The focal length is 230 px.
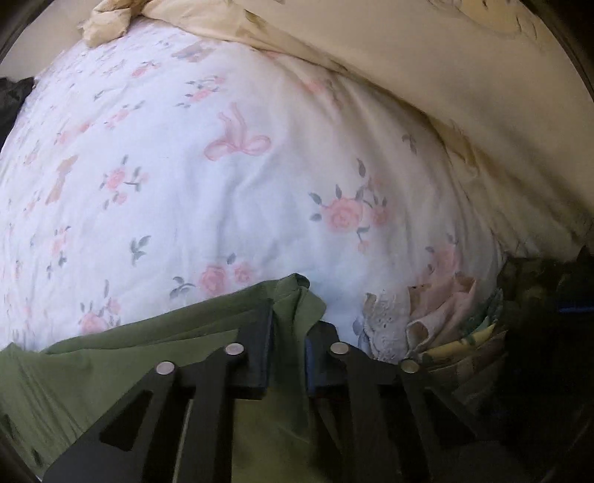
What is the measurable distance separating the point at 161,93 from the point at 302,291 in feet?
0.749

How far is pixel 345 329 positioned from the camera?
117 mm

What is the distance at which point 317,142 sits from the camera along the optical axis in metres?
0.142

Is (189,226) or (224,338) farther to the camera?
(189,226)

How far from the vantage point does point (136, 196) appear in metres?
0.138

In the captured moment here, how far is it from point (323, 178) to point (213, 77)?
154 millimetres

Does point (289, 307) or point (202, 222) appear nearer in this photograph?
point (289, 307)

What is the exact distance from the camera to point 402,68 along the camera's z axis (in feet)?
0.286

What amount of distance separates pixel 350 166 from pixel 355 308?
0.088 m

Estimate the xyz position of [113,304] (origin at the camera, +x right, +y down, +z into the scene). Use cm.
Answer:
(-12.0, 3.9, 12.1)

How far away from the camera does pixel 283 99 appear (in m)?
0.151

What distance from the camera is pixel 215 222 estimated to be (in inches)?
5.17

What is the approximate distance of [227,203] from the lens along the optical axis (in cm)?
13.4

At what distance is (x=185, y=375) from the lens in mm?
65

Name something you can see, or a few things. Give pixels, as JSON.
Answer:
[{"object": "pants", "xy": [550, 297]}]

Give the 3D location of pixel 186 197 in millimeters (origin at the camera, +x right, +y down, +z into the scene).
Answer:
(-66, -32, 135)

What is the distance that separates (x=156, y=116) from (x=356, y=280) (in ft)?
0.698

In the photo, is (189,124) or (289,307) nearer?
(289,307)
